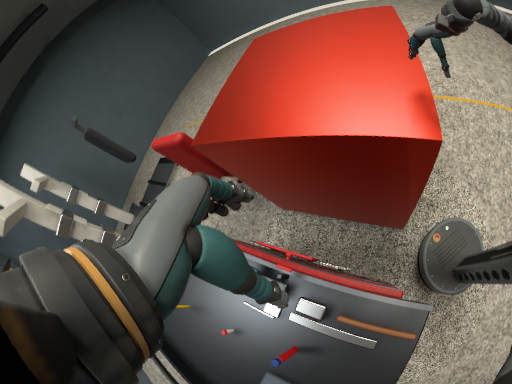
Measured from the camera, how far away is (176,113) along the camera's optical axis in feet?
14.332

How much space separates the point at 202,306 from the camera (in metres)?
0.706

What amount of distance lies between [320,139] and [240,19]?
5958mm

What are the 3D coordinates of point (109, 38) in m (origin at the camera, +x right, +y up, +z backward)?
(-3.806, 3.988, -2.933)

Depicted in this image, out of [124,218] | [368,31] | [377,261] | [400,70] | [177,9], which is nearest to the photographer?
[400,70]

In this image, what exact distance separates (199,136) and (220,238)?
0.902 metres

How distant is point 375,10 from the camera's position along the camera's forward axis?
590mm

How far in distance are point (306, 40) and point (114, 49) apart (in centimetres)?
543.9

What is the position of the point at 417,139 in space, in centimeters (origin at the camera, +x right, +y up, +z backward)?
(39.3, 12.8, -35.2)

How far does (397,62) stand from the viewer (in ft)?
1.437

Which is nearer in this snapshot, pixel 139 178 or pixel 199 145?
pixel 199 145

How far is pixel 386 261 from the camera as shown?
1.042 meters

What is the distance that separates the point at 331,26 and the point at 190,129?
3.150 m

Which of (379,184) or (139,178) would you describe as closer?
(379,184)

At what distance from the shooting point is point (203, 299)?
2.356ft

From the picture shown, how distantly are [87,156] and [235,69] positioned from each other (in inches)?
174.71

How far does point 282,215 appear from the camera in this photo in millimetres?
1644

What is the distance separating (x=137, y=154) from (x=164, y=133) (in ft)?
3.167

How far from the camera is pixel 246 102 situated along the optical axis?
79.8 cm

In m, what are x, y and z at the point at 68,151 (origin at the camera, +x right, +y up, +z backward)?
(-4.244, 0.917, -2.925)

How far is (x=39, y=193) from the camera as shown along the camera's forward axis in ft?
7.923

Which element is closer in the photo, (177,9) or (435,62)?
(435,62)

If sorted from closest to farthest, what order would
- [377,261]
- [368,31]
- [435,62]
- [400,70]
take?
[400,70], [368,31], [377,261], [435,62]
